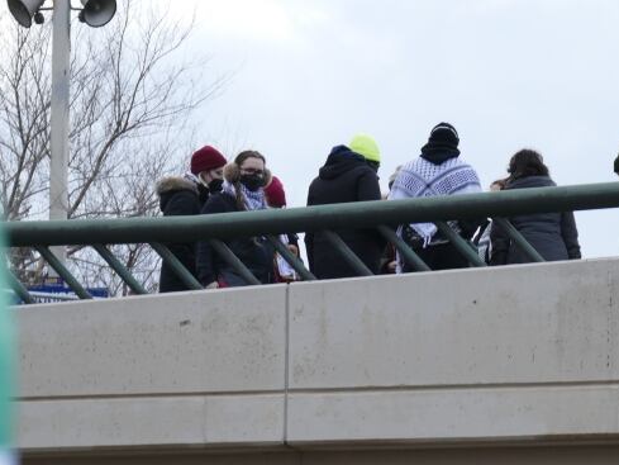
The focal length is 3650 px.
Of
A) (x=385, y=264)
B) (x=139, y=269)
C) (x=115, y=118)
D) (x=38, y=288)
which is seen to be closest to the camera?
(x=385, y=264)

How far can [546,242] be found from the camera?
16.8 metres

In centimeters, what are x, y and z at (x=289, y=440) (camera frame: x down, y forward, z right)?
(91, 1595, -9)

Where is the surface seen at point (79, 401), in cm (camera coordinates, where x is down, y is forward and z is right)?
(78, 1691, -107)

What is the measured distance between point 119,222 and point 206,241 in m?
0.48

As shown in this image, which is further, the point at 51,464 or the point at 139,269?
the point at 139,269

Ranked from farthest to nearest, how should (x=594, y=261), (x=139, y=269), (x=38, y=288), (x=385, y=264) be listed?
(x=139, y=269)
(x=38, y=288)
(x=385, y=264)
(x=594, y=261)

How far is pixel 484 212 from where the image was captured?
16.0 meters

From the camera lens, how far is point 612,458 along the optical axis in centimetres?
1515

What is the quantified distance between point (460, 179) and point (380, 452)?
6.74 ft

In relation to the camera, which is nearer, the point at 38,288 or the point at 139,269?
the point at 38,288

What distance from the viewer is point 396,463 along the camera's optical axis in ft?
52.9

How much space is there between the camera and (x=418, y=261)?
631 inches

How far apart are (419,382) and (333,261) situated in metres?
1.98

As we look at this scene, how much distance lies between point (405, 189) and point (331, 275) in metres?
0.70

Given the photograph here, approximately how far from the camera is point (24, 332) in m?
17.3

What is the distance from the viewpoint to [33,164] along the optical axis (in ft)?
201

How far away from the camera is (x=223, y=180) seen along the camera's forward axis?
19199 mm

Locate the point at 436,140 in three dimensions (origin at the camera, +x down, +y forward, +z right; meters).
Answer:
(-0.45, 17.76, 0.62)

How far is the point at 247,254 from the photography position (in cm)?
1794

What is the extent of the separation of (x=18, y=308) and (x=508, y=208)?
2602 millimetres

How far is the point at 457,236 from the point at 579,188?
590mm

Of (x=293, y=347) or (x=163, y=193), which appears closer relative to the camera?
(x=293, y=347)
